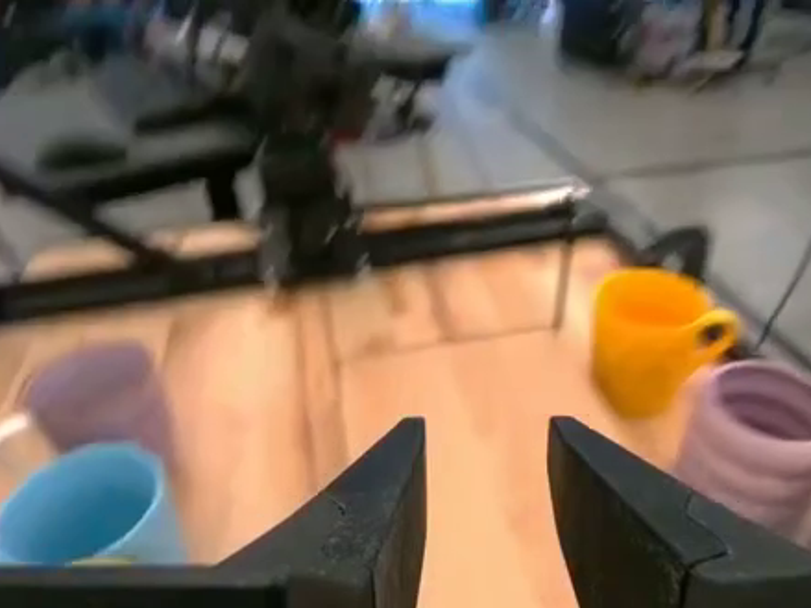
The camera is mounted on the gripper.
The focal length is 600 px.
(1) If this photo were mirrored top-to-bottom, would the orange mug at (665, 333) appear on the right or left of the blue mug at (91, 509)?
Solution: Right
(2) Which way should a virtual pan shift the view, right or left, so that the blue mug at (91, 509) drifts toward the centre?
Solution: Left
(3) Nudging the lavender mug at (784, 425) sideways with fingers on its left side in the camera's view: toward the gripper or away from the gripper?
Solution: Away from the gripper
